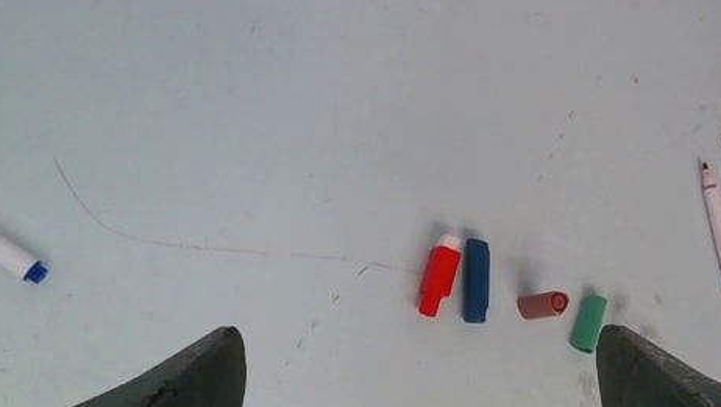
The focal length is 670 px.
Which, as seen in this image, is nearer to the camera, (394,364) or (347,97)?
(394,364)

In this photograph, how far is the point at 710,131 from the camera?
0.413 m

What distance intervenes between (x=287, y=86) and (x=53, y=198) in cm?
11.4

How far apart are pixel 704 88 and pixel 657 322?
0.526 feet

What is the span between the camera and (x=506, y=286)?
13.52 inches

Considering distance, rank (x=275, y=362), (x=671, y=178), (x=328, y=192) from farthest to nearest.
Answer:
(x=671, y=178), (x=328, y=192), (x=275, y=362)

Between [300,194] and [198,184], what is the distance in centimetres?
4.5

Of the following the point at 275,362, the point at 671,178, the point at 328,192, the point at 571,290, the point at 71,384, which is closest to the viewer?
the point at 71,384

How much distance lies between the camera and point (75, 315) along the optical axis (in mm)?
282

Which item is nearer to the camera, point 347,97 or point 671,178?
point 347,97

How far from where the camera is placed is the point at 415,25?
0.362 meters

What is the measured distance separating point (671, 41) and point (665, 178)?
9.4cm

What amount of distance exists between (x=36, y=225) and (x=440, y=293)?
0.176 meters

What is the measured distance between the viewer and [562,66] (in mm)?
387

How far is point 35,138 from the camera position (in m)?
0.294

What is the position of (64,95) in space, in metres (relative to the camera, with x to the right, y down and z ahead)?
(-0.123, -0.044, 0.301)

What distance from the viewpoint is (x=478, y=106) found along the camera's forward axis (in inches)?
14.31

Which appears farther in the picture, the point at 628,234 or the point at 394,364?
the point at 628,234

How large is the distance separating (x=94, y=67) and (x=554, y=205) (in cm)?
23.5

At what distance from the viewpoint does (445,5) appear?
0.371m

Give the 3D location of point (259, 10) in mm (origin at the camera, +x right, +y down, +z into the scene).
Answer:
(-47, -92, 338)

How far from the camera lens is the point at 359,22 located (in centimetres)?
35.3

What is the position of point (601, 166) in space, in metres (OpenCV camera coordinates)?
(0.140, -0.022, 0.380)
